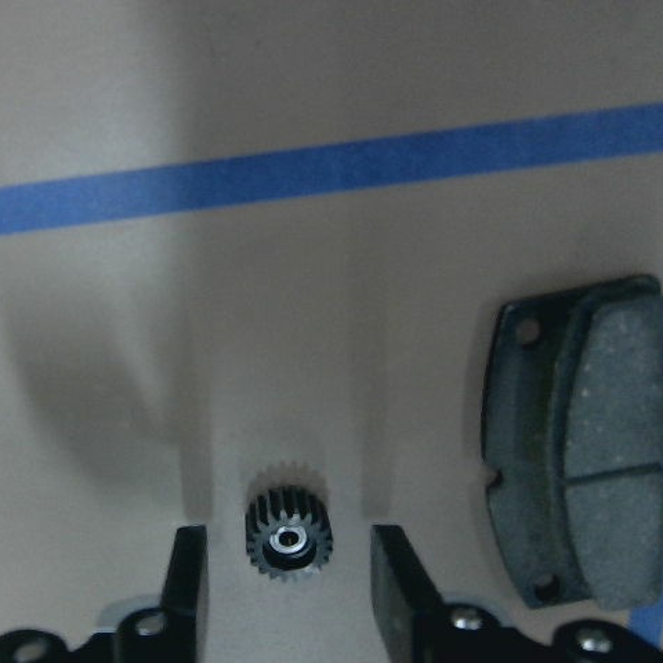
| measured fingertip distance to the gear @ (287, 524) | 12 millimeters |
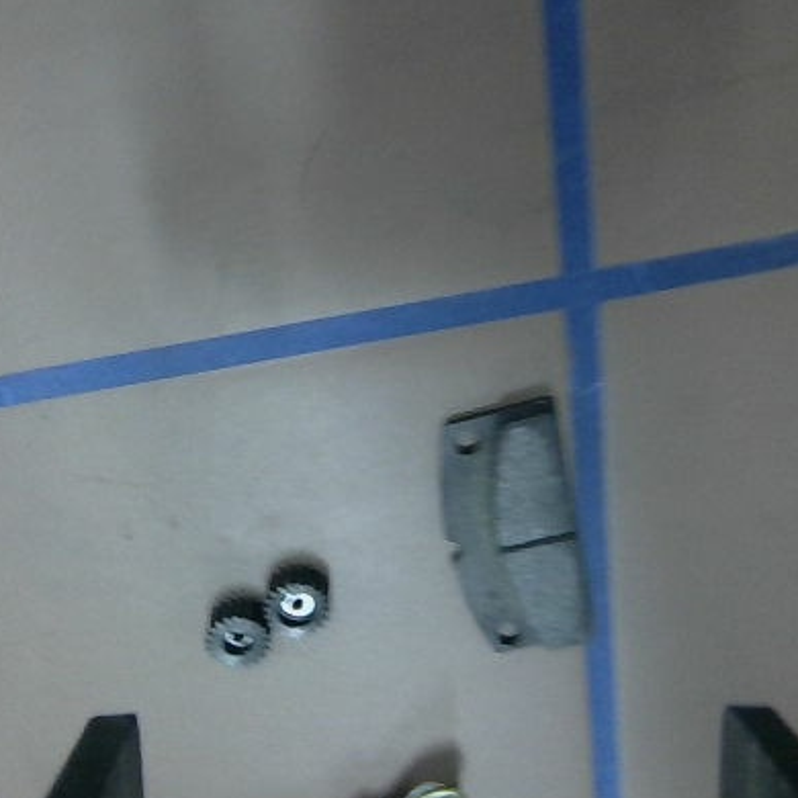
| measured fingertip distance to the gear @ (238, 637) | 164 millimeters |
